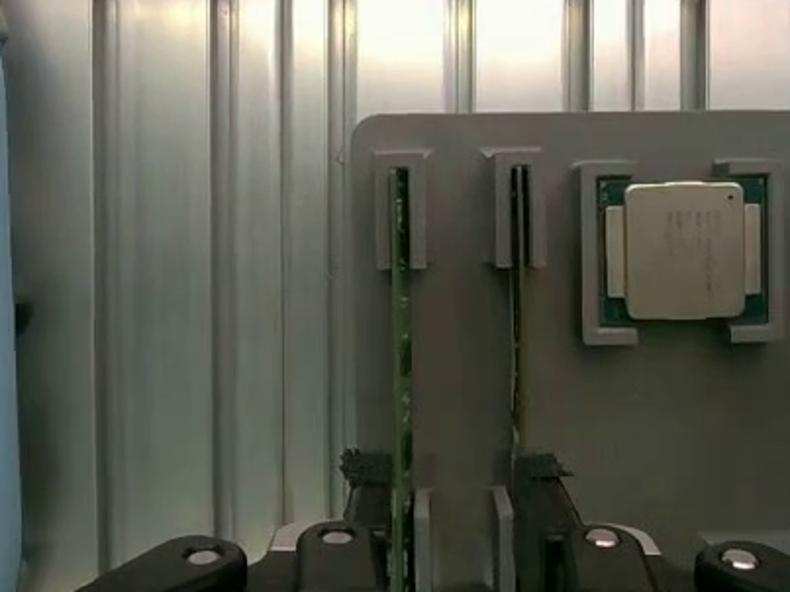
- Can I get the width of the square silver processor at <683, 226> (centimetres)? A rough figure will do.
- 4 centimeters
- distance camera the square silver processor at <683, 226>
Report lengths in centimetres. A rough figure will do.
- 24 centimeters
